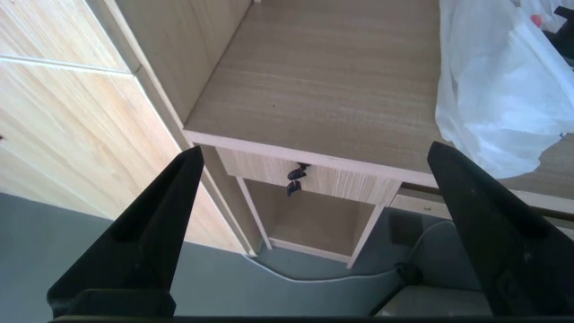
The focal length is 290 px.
The dark handle located at (294, 176) and the spot at pixel (210, 194): how much farther off is the second one in cm?
Answer: 15
Is the distance from the camera to the spot at pixel (456, 252) greater than the distance to the shopping bag located at (498, 90)? Reply YES or NO.
Answer: YES
Is the spot at pixel (469, 217) in excess of 5 cm from the lens? Reply YES or NO.
Answer: YES
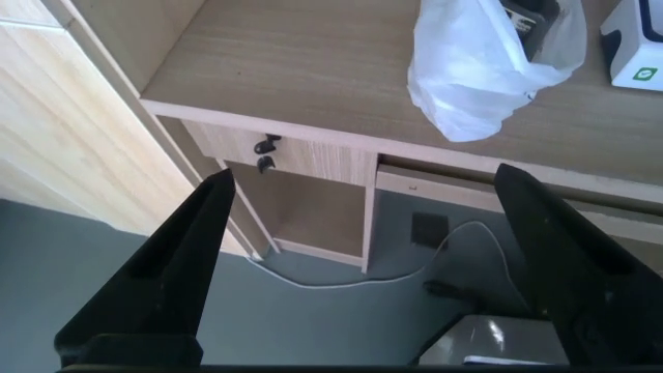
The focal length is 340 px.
The bag located at (487, 62) and the spot at pixel (617, 62): how much farther off is the second one in cm?
Answer: 11
Is the distance from the camera to the spot at pixel (603, 118) greater than the distance to the spot at pixel (479, 285)? Reply YES or NO.
Answer: NO
Is the spot at pixel (88, 63) in excess of 17 cm from the lens? Reply YES or NO.
Answer: YES
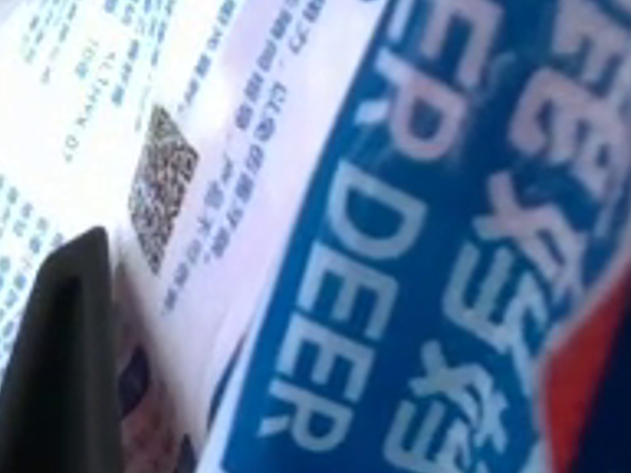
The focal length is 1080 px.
The snack packet located at (409, 211) and the spot at pixel (208, 205): how much farther off is the second one in cm?
Answer: 3
Is the distance from the camera to the spot at pixel (300, 461) greater than the distance to the spot at pixel (83, 77)? Reply YES or NO.
Answer: NO
Is the spot at pixel (123, 123) in excess of 5 cm from the lens? Reply YES or NO.
Answer: YES
